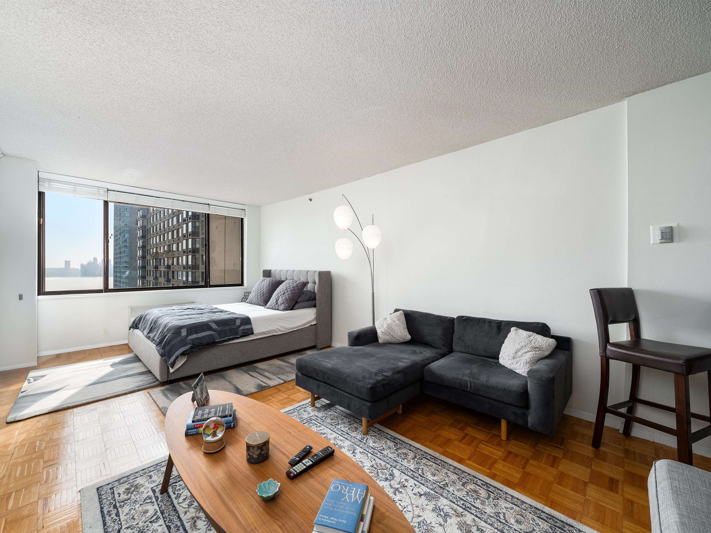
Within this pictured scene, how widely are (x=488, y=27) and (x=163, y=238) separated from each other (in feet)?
18.8

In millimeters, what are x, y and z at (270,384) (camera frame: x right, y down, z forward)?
(-911, 1267, 3187)

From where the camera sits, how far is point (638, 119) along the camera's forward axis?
225 cm

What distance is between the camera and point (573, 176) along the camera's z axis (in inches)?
102

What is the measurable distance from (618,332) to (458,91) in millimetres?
2274

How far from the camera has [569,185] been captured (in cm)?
260

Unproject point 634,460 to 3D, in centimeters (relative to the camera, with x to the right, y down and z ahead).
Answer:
(182, 127, 196)

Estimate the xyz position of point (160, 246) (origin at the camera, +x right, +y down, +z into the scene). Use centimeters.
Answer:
(-354, -36, 538)

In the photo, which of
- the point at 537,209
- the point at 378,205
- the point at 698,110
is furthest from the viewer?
the point at 378,205

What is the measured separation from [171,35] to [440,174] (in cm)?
267

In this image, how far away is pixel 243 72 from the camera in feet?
6.53

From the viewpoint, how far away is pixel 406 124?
107 inches

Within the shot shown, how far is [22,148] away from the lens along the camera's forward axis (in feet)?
10.7

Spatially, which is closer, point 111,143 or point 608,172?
point 608,172

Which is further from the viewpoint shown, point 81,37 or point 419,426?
point 419,426

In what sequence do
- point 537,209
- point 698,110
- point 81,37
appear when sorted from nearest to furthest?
point 81,37, point 698,110, point 537,209

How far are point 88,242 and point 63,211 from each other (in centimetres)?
53

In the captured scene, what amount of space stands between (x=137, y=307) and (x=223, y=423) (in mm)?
4265

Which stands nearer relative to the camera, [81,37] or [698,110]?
[81,37]

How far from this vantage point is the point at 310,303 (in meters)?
4.54

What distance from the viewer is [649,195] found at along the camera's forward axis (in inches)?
87.0

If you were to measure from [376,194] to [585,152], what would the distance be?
228 centimetres

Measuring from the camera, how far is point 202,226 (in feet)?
19.0
